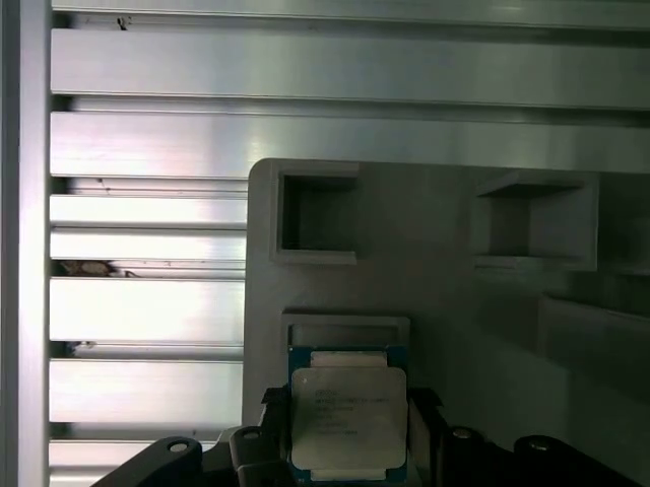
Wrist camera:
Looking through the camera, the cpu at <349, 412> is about 0.141 meters away.
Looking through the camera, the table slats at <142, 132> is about 0.194 meters away.
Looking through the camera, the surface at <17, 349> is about 0.193 meters away.
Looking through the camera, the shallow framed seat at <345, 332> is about 0.180 meters away.
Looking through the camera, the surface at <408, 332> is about 0.179 meters away.
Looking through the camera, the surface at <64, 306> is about 0.194 meters away.
